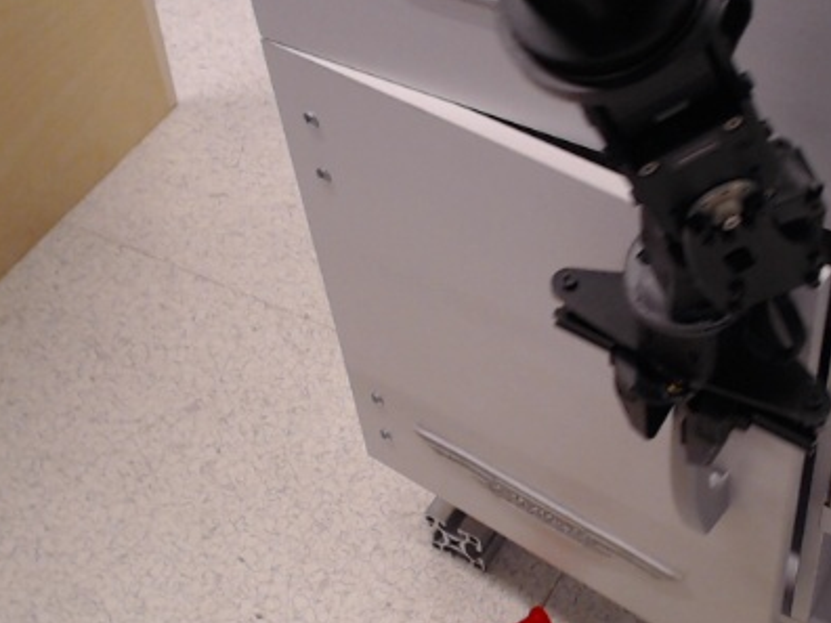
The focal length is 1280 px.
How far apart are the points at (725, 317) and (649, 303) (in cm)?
2.3
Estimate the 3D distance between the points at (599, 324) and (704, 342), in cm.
4.8
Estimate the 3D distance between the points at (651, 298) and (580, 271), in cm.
6.2
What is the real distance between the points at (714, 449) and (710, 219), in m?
0.150
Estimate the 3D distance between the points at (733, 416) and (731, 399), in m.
0.007
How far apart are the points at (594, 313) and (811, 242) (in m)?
0.096
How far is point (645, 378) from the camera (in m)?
0.435
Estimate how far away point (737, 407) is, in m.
0.428
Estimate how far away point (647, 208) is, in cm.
35.8
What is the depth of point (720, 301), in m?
0.355
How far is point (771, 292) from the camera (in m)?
0.361
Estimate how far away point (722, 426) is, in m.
0.427
